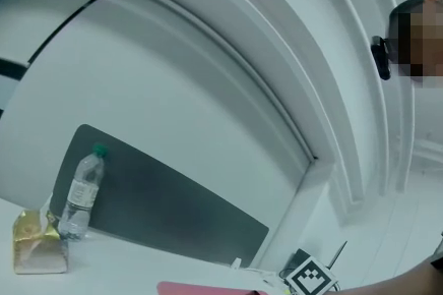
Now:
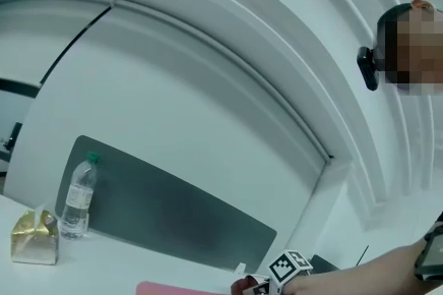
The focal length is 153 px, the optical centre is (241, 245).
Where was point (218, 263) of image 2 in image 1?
[216, 259]
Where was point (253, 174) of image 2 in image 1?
[245, 172]
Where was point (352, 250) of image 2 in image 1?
[330, 244]
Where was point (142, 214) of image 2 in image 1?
[146, 211]
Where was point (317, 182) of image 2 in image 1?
[301, 181]
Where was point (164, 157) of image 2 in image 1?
[159, 150]
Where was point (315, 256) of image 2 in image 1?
[299, 250]
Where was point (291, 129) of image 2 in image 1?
[281, 130]
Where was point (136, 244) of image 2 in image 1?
[138, 242]
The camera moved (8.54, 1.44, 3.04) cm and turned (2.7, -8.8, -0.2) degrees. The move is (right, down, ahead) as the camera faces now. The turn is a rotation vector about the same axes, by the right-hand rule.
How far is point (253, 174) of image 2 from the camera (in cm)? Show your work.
In image 1: (245, 172)
Lens distortion: too large to triangulate
Estimated depth ≈ 83.1 cm
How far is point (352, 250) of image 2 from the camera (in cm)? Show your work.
In image 1: (330, 244)
Lens distortion: too large to triangulate
Estimated depth ≈ 153.6 cm
